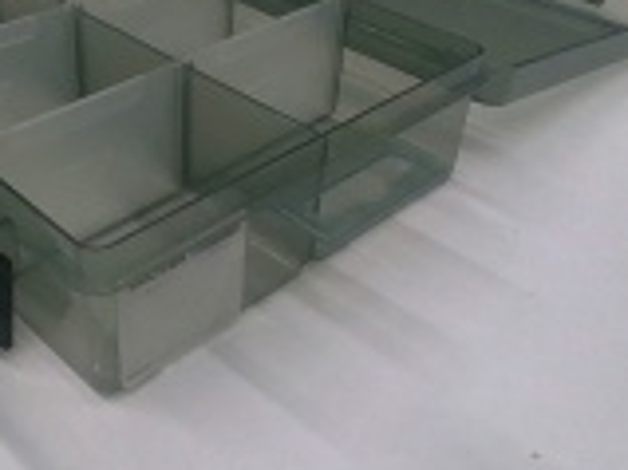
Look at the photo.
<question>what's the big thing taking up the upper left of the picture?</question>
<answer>it's a see-through, greyish-green plastic box split into compartments.</answer>
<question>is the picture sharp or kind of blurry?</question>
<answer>kind of blurry</answer>
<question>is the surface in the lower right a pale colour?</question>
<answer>yes, it's whitish</answer>
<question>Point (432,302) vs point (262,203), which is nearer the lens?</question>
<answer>point (262,203)</answer>
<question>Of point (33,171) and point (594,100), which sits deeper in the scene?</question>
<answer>point (594,100)</answer>
